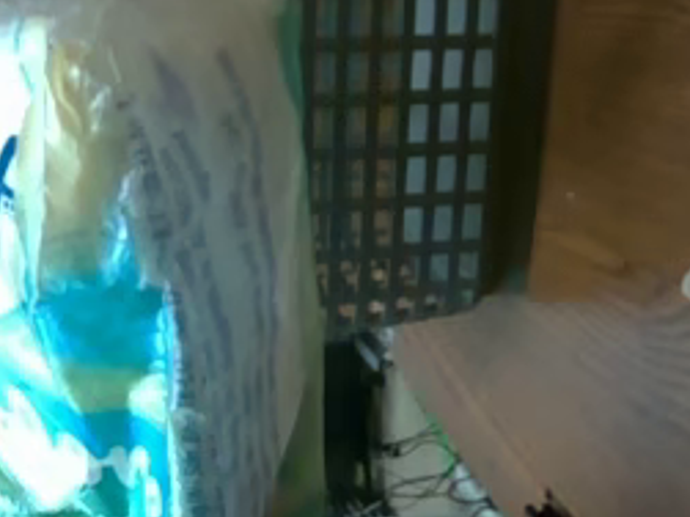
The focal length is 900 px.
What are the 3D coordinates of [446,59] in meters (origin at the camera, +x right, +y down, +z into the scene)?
(0.066, -0.134, 0.619)

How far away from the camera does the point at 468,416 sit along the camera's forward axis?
81.8 centimetres

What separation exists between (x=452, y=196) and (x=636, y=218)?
0.141 meters

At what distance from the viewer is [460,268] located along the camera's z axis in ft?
2.208

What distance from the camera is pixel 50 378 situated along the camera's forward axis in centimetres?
8.5

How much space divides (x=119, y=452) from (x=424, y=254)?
0.578 meters

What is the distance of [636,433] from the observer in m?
0.558

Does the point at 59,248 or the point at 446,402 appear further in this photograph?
the point at 446,402

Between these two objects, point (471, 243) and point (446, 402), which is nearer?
point (471, 243)

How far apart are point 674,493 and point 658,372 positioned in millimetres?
67

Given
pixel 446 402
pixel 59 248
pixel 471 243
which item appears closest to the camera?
pixel 59 248

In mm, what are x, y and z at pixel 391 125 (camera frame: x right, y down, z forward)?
(29, -91, 620)

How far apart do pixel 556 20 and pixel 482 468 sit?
37.6cm

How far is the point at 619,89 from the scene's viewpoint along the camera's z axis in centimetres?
56.0

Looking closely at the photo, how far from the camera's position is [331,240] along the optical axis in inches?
24.95

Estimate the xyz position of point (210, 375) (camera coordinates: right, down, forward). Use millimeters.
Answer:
(-13, 11, 82)

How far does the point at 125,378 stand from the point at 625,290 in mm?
513

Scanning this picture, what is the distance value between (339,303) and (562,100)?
206 millimetres

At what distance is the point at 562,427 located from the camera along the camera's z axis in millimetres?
646

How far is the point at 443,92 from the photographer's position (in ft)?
2.053

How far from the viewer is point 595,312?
1.963 feet

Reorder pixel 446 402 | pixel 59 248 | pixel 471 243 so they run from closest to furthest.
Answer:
pixel 59 248 < pixel 471 243 < pixel 446 402
